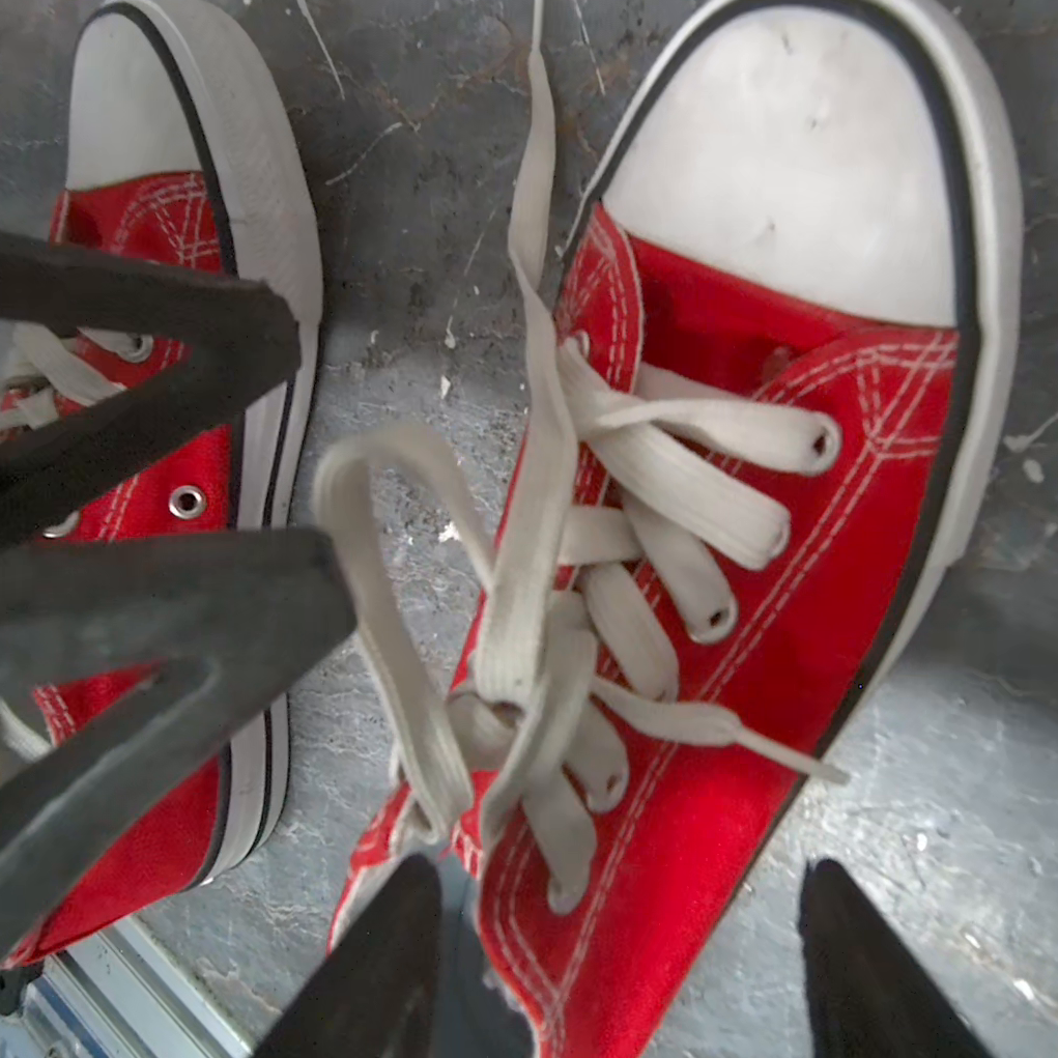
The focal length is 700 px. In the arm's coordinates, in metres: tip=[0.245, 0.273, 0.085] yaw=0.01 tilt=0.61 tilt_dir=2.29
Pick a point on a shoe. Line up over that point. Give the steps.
Shoe: pixel (772, 349)
Spot straight below the gripper: (770, 718)
Error right in the picture ≈ 0.012 m
Error up in the picture ≈ 0.073 m
Picture right, in the arm's axes = (cos(yaw), sin(yaw)) = (cos(0.01), sin(0.01)) = (1.000, 0.010)
Picture up, in the arm's axes = (-sin(yaw), cos(yaw)) = (-0.010, 1.000)
Move = error right × picture right + error up × picture up = 0.012 × (1.000, 0.010) + 0.073 × (-0.010, 1.000) = (0.011, 0.073) m
New position = tip + move = (0.245, 0.273) + (0.011, 0.073) = (0.256, 0.346) m
Length of the move = √(0.011² + 0.073²) = 0.074 m
Already lined up (within 0.02 m)? 0.074 ≥ 0.02, so no
